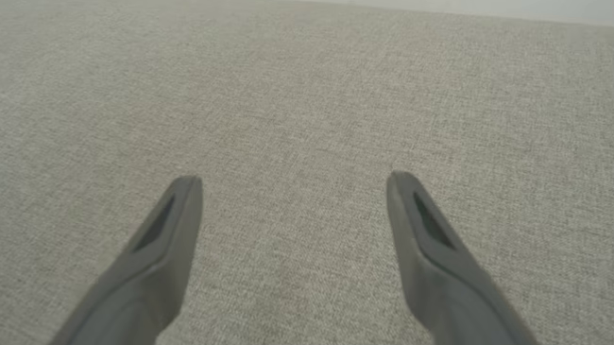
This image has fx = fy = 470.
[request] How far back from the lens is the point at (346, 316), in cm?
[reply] About 15.5 cm.
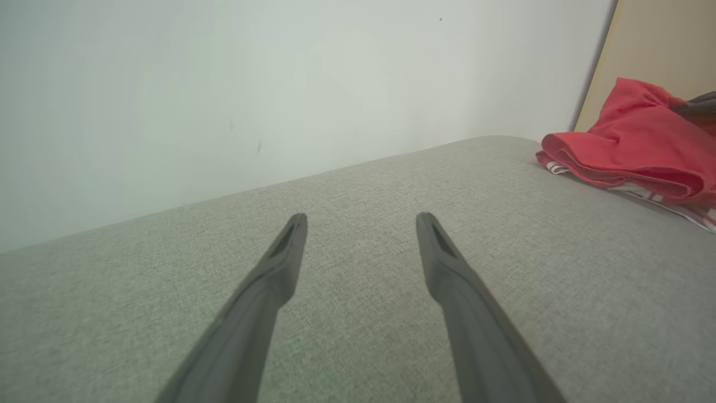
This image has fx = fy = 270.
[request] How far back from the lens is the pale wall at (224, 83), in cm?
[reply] About 37.1 cm.
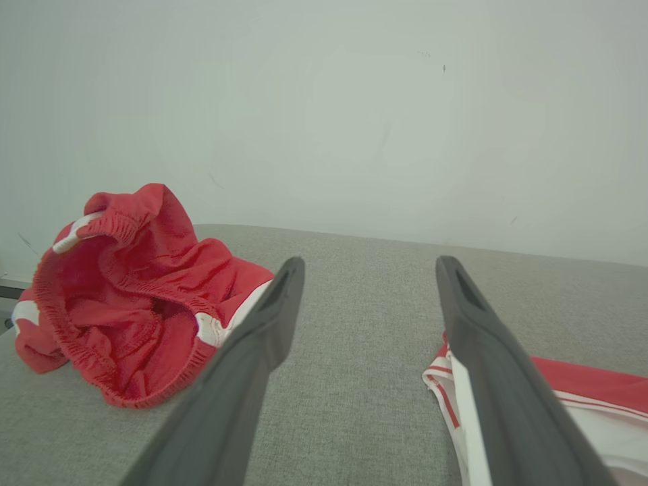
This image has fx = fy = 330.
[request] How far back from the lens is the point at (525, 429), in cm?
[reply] About 5.6 cm.
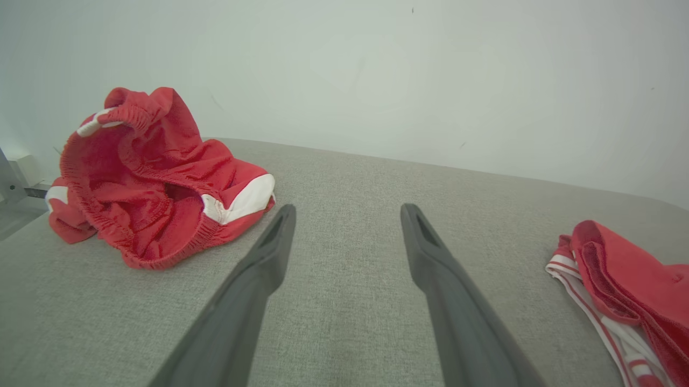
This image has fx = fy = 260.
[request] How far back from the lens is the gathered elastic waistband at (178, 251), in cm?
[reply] About 20.3 cm.
